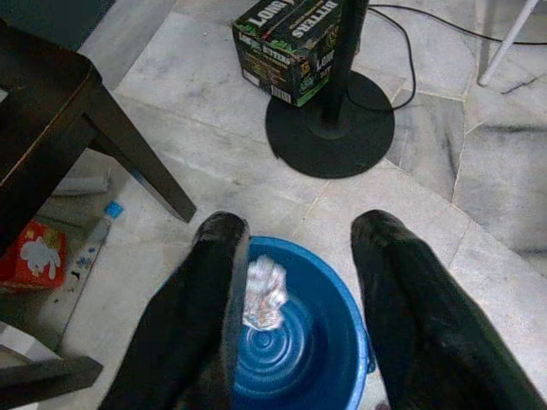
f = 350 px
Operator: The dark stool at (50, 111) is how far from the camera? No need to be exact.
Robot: 0.31m
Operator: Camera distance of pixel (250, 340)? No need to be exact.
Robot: 0.63m
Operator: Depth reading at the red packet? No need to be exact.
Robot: 0.60m
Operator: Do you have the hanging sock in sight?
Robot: no
